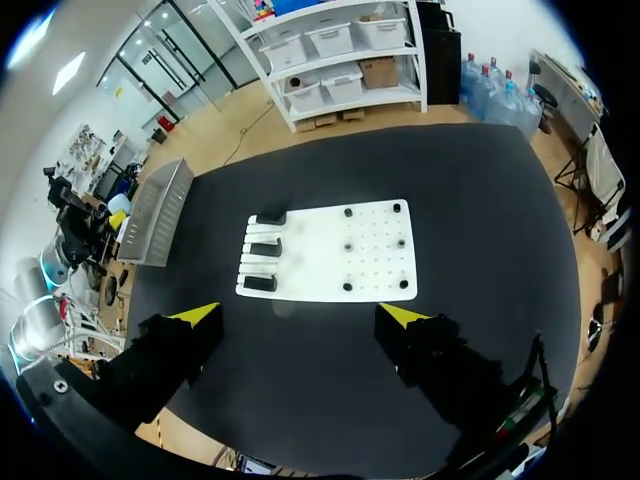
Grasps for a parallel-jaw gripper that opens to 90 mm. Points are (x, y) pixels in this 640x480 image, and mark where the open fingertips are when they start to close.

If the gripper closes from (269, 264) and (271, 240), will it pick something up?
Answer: Yes

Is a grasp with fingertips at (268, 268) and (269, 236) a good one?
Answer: Yes

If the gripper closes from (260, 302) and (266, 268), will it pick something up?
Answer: Yes

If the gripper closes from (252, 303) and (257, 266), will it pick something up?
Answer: Yes

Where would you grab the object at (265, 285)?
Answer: [[262, 297], [265, 273]]

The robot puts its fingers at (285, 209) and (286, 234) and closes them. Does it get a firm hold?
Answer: Yes

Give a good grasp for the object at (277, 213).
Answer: [[267, 238], [285, 206]]

